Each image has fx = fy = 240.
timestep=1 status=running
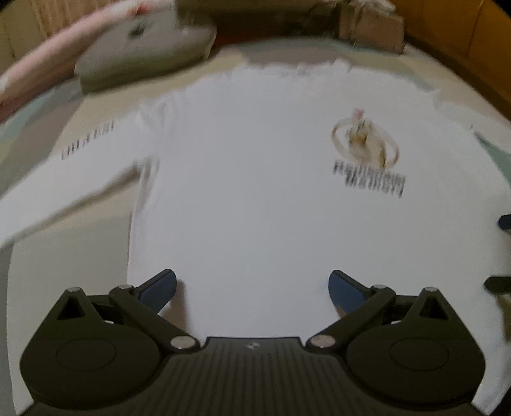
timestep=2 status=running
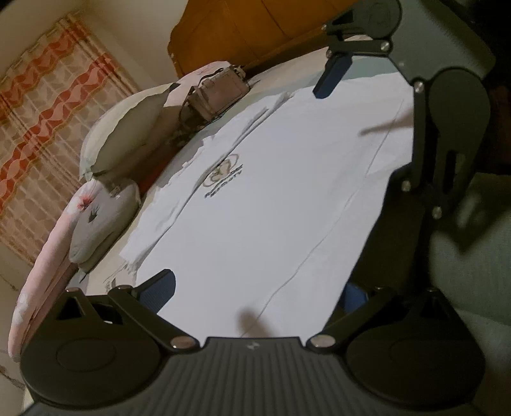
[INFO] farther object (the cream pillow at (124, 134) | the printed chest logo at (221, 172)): cream pillow
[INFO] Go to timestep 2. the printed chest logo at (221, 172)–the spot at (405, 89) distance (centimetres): 30.0
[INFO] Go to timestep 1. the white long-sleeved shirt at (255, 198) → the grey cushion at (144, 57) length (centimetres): 36.6
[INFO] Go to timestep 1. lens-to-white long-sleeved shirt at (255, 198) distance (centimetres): 18.9
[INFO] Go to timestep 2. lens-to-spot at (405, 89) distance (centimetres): 21.9
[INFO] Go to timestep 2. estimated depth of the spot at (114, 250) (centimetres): 52.9
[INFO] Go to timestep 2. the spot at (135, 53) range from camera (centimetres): 191.2
